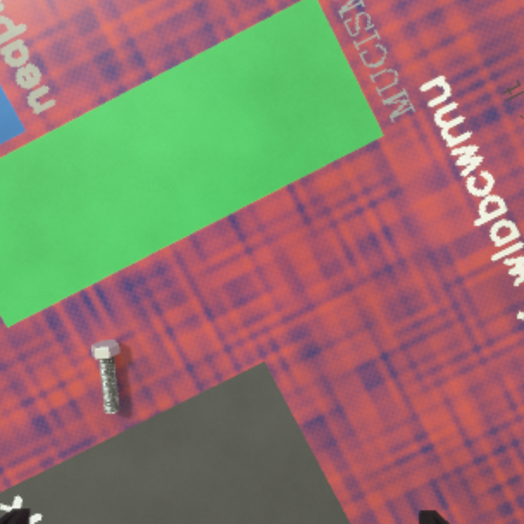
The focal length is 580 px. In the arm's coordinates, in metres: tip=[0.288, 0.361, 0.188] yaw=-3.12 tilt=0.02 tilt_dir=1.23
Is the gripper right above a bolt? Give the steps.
Bolt: pixel (107, 373)
Spot straight below the gripper: (242, 369)
Gap right in the image: about -0.051 m
Gap up in the image: about 0.001 m
Image right, in the arm's axes = (cos(yaw), sin(yaw)) = (cos(-3.12), sin(-3.12)) = (-1.000, -0.022)
Image up, in the arm's axes = (-sin(yaw), cos(yaw)) = (0.022, -1.000)
Move = gap right * image right + gap up * image up = -0.051 * (-1.000, -0.022) + 0.001 * (0.022, -1.000) = (0.051, 0.000) m
New position = tip + move = (0.288, 0.361) + (0.051, 0.000) = (0.339, 0.361) m
Length of the move = sqrt(0.051^2 + 0.000^2) = 0.051 m
Lined up (within 0.02 m)? 0.051 >= 0.02, so no
